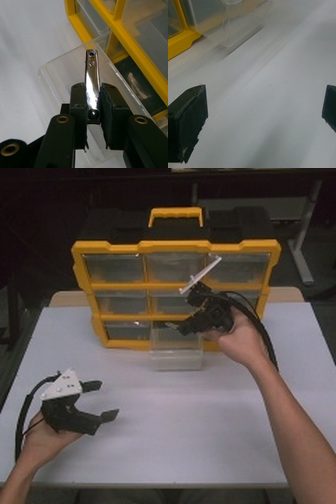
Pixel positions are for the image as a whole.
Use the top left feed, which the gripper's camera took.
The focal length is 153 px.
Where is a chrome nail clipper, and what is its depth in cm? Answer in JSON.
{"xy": [92, 82], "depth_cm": 9.2}
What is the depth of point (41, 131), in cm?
24.9
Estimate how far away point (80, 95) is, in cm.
8.5
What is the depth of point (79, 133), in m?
0.07
